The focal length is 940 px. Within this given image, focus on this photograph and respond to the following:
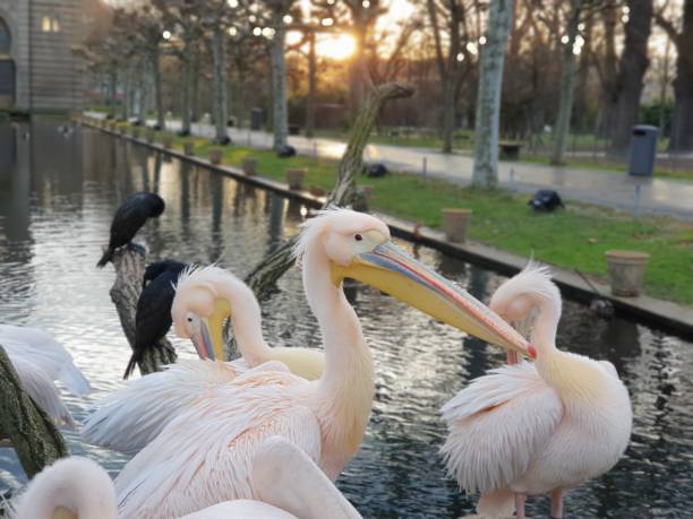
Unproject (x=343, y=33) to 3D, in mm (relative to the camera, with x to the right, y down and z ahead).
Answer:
(-101, -8050, 33406)

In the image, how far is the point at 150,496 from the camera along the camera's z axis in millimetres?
3650

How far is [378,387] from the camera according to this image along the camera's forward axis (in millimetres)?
8805

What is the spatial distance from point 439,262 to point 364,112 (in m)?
6.91

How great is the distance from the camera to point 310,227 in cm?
439

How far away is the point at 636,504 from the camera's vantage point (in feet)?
21.0

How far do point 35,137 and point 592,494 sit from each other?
52.0 meters

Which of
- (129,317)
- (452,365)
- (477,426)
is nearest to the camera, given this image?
(477,426)

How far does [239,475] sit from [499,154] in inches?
1388

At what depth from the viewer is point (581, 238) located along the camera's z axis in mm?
15625

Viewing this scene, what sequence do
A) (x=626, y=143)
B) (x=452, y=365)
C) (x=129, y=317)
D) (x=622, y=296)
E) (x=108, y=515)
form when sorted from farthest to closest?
(x=626, y=143) > (x=622, y=296) > (x=452, y=365) > (x=129, y=317) > (x=108, y=515)

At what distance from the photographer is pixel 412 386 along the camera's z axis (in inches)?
347

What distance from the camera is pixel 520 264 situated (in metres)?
13.9

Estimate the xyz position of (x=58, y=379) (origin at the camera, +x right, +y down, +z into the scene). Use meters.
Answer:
(-1.89, 0.79, 6.16)

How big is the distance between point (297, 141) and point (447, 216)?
3446 cm

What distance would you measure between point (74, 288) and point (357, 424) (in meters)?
9.08

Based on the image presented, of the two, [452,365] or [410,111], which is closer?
[452,365]

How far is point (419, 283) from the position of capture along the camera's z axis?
161 inches

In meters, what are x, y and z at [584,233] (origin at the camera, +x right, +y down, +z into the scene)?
(4.05, -0.44, 15.95)

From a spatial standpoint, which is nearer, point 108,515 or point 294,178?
point 108,515

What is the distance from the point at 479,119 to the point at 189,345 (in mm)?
14507

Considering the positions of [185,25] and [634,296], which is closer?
[634,296]

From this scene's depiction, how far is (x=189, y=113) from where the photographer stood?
54.5m
